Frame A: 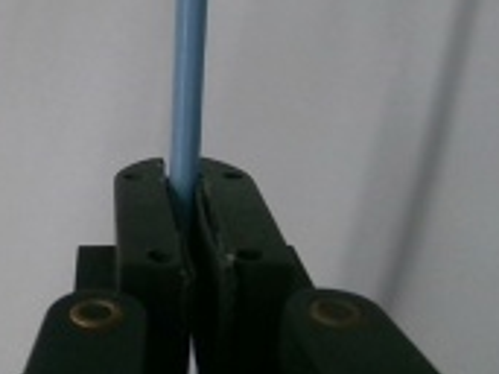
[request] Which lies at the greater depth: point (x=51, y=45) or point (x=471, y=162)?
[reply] Point (x=51, y=45).
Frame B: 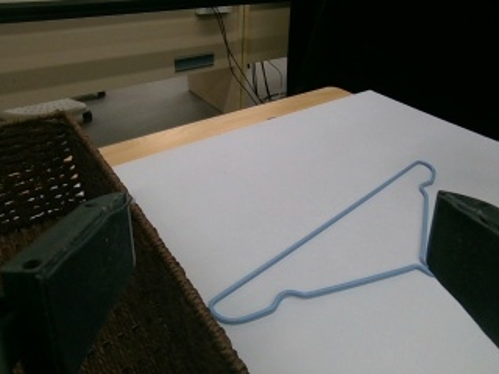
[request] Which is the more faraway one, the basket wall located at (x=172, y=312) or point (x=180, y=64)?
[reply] Point (x=180, y=64).
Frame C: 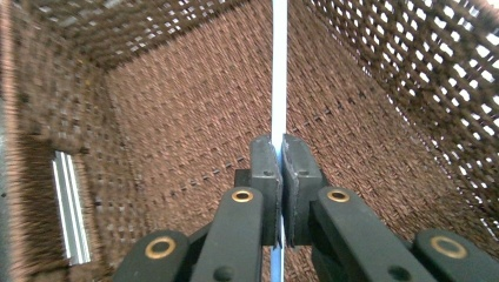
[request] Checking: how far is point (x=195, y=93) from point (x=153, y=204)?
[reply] 124 mm.
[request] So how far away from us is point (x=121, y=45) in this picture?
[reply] 293 mm.
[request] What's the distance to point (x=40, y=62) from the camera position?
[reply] 202 mm.
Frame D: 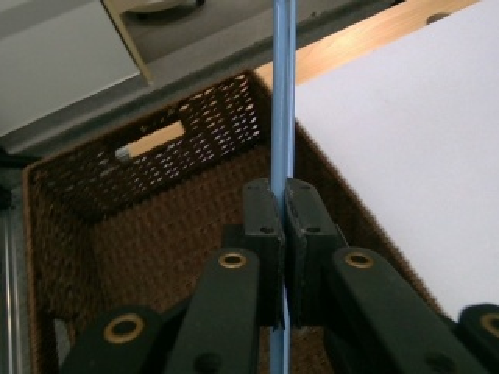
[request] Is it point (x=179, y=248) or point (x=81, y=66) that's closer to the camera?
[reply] Point (x=179, y=248).
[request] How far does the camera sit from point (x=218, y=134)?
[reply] 412 mm.
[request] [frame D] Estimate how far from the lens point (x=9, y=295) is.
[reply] 1078 mm.
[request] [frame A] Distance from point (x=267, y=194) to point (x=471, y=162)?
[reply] 46 mm.
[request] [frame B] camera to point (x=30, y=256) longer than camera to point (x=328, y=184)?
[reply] No.
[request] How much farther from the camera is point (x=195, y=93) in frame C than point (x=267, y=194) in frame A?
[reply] 118 mm.
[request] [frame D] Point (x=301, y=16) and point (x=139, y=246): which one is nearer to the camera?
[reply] Point (x=139, y=246).
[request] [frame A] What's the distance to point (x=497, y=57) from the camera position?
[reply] 145 mm.
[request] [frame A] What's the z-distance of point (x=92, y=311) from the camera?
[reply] 72 mm.
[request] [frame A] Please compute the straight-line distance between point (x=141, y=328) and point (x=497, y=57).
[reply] 107 mm.
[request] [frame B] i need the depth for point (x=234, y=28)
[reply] 1595 mm.
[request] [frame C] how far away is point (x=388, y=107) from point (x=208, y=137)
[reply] 174 mm.
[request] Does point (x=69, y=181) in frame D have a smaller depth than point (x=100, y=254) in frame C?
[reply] No.
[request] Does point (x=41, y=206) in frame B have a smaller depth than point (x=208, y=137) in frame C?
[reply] No.
